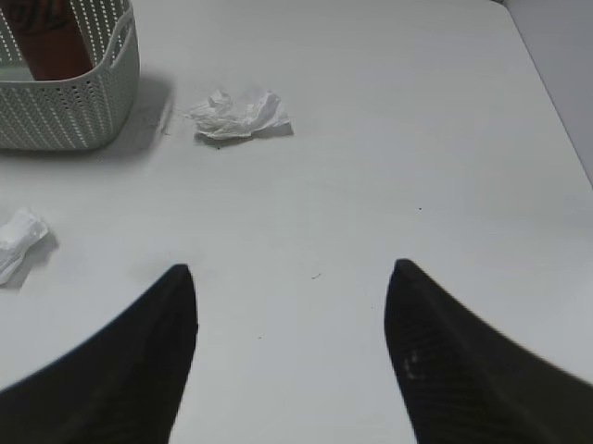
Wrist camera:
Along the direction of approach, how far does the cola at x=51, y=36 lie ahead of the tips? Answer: 0.308 metres ahead.
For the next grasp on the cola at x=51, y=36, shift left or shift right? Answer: Pretty sure it's left.
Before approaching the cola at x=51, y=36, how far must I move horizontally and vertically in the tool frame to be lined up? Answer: Move 0.194 metres left and 0.044 metres up.
